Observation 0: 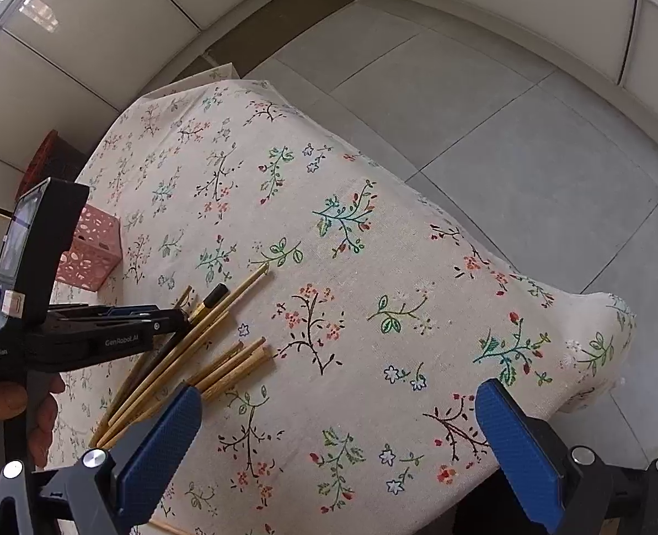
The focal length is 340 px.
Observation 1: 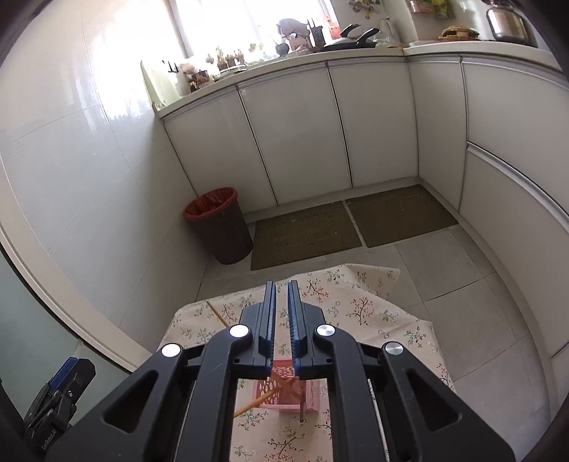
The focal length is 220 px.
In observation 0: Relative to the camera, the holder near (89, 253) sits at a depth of 11.8 inches.
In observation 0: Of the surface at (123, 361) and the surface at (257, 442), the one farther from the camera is the surface at (123, 361).
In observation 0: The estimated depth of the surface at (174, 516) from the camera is 8.1 inches.
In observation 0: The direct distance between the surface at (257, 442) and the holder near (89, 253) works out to 10.6 inches.
